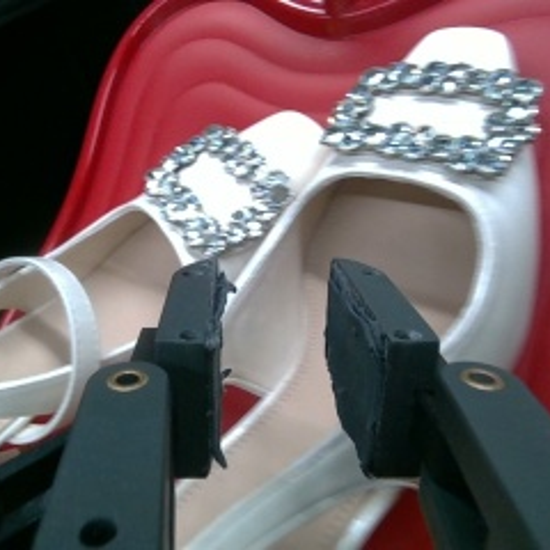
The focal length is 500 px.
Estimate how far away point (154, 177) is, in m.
0.193
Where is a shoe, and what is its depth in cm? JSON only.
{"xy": [415, 207], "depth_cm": 17.4}
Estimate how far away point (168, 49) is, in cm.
27.8
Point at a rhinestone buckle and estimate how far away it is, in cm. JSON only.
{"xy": [480, 154], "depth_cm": 13.8}
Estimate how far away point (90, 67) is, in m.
1.156
